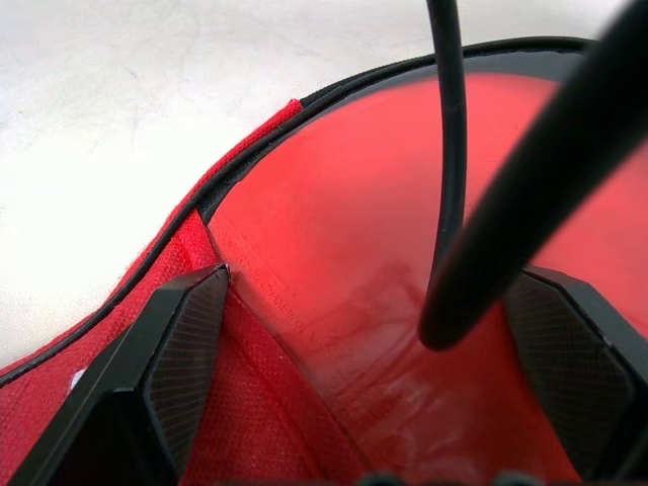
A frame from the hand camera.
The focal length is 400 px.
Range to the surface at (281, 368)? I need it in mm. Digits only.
91
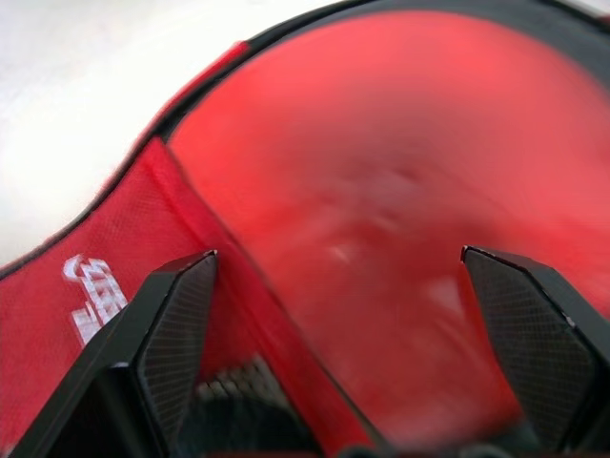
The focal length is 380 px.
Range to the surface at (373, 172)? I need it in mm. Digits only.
113
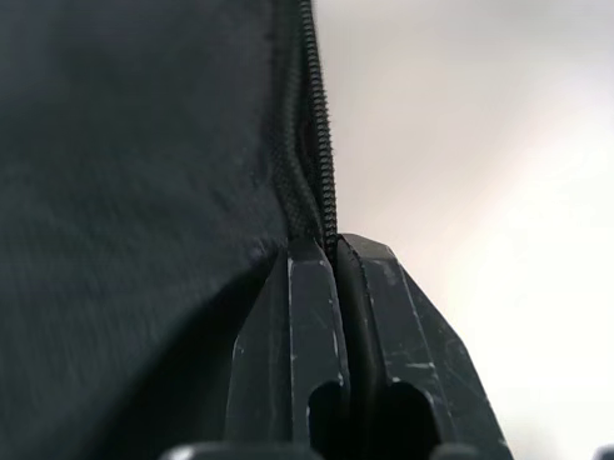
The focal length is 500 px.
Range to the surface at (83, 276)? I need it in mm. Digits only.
101
